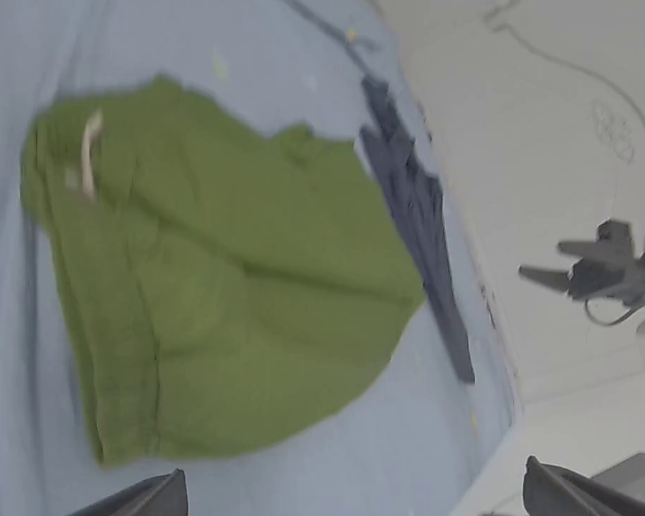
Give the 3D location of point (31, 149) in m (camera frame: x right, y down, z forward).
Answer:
(-0.146, -0.057, 0.156)

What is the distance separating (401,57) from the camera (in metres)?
1.398

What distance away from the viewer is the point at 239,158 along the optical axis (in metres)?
0.302

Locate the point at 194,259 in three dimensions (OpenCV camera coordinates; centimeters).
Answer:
(-7.2, 0.0, 20.2)

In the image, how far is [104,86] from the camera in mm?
250

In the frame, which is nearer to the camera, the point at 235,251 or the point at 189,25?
the point at 235,251

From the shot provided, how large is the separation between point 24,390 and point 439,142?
1298 mm

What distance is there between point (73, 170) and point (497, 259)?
1081 millimetres

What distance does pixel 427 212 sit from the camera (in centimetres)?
79.2

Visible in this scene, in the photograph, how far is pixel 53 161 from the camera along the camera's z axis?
161 mm

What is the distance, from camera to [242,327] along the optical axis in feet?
0.641

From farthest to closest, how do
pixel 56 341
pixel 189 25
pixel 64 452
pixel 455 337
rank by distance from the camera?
1. pixel 455 337
2. pixel 189 25
3. pixel 56 341
4. pixel 64 452

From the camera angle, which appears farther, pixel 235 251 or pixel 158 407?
pixel 235 251

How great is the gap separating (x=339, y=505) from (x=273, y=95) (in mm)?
465

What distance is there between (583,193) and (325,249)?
947 millimetres

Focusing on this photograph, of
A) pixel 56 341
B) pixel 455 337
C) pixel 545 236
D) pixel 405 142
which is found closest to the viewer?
pixel 56 341

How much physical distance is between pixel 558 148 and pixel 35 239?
1.224 metres

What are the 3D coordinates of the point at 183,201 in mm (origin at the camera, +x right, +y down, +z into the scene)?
(-87, -36, 225)

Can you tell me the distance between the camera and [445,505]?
405 mm

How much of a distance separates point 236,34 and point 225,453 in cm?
47.9

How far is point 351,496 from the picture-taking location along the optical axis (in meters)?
0.284

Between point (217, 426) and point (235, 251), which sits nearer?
point (217, 426)

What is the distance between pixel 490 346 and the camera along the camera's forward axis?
2.821 feet
